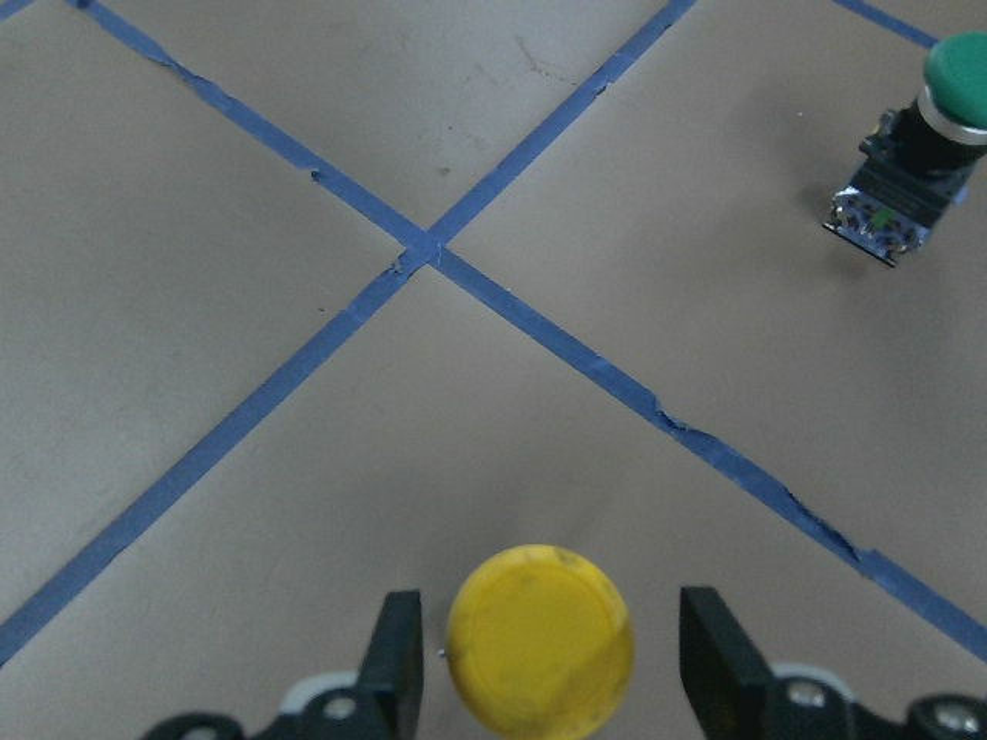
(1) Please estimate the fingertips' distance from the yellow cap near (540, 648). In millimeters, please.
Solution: 17 mm
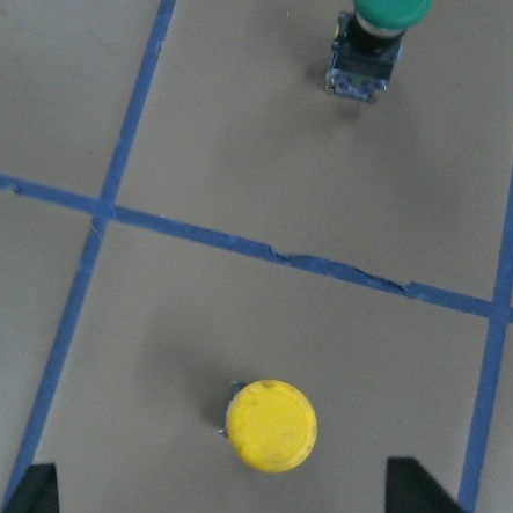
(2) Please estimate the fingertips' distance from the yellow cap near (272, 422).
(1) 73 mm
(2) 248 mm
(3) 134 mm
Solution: 1
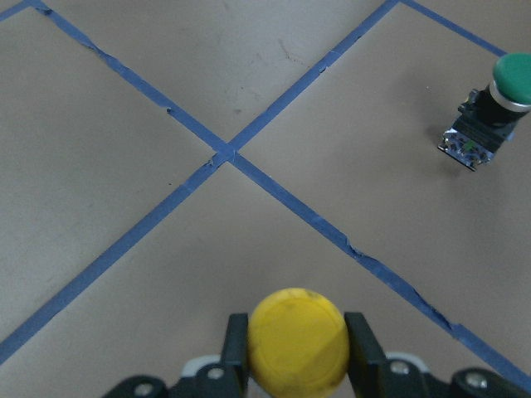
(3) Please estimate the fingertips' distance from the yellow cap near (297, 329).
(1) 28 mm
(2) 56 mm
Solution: 1
